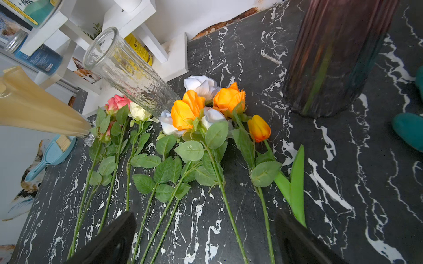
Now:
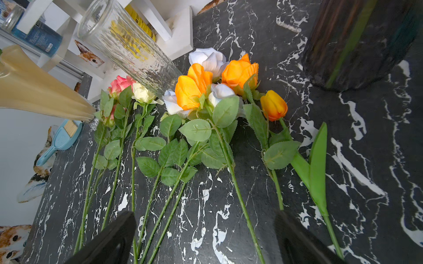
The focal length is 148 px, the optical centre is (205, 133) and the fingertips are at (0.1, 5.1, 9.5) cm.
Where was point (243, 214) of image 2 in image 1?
[233, 229]
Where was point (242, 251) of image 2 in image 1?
out of view
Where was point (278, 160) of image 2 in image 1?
[263, 178]
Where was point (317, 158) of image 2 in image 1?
[296, 176]
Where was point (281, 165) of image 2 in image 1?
[266, 183]
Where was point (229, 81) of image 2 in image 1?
[219, 105]
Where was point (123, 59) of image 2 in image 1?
[124, 86]
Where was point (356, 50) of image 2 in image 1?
[324, 83]
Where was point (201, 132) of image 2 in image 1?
[194, 152]
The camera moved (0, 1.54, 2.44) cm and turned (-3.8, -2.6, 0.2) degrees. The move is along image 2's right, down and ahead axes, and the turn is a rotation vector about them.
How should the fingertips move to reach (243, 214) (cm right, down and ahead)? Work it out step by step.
Same point in image 1: (233, 229)
Lens distortion: small
Corrected for the turn = (233, 229) rotated by (3.8, 2.6, -0.2) degrees = (239, 216)
Shift in x = 239 − 243 = -4 px, too small to triangulate
Estimated depth ≈ 22.6 cm
Right of the camera ≈ 5.9 cm
Down from the camera ≈ 11.5 cm
From the fingertips = (right, down, depth) − fingertips = (5.9, 11.5, 22.6) − (0.1, 5.1, 9.5) = (5.8, 6.4, 13.1) cm
Between the fingers? no
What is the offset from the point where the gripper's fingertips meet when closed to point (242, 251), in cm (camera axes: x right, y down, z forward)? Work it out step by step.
Same point in image 1: out of view, so can't triangulate
Estimated depth ≈ 21.3 cm
Right of the camera ≈ 5.4 cm
Down from the camera ≈ 15.9 cm
From the fingertips = (right, down, depth) − fingertips = (5.4, 15.9, 21.3) − (0.1, 5.1, 9.5) = (5.3, 10.8, 11.8) cm
Between the fingers? no
